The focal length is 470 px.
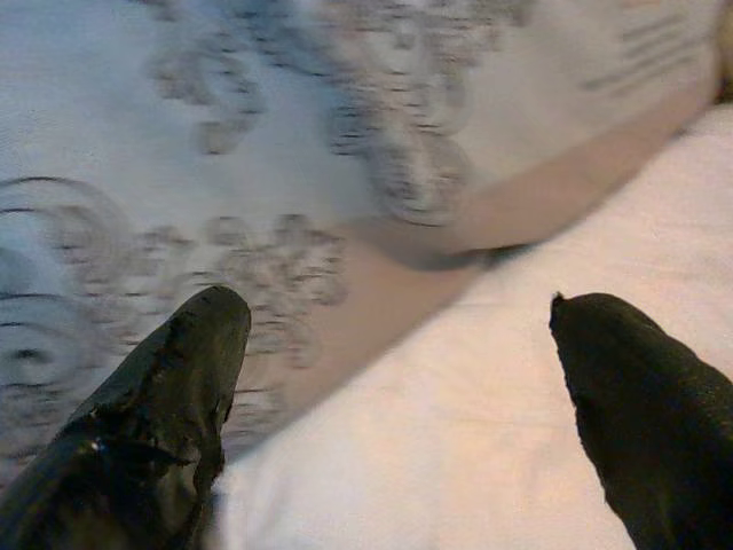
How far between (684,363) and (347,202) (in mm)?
238

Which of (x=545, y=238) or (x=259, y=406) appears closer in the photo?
(x=259, y=406)

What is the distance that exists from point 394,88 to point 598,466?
0.250 metres

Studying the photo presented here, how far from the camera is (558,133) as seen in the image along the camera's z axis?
44.0 centimetres

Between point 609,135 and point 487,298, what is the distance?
277 millimetres

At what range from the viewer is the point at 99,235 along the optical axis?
0.653 ft

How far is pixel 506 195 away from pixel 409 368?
0.571 ft

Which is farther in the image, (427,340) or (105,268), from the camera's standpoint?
(427,340)

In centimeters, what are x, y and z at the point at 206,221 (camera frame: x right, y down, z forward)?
(-8.1, -2.4, 23.4)

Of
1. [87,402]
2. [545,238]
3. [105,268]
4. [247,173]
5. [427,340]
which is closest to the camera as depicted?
[87,402]

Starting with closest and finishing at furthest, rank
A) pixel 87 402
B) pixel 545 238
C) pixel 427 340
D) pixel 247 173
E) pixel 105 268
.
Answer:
1. pixel 87 402
2. pixel 105 268
3. pixel 247 173
4. pixel 427 340
5. pixel 545 238

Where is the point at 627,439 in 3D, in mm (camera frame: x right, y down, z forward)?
(42, 28, 75)

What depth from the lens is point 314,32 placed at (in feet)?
0.795

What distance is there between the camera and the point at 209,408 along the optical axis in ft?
0.252

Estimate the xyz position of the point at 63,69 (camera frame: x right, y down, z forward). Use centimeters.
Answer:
(-12.1, -8.0, 18.5)

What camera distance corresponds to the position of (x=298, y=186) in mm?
268

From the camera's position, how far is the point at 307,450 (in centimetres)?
27.6

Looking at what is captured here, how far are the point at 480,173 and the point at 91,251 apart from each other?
0.274m

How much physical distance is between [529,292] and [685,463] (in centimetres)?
34.1

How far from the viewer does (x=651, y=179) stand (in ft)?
1.795

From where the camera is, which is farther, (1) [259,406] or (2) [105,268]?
(1) [259,406]

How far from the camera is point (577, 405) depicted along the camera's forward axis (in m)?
0.091

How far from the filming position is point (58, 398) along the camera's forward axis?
0.664 ft
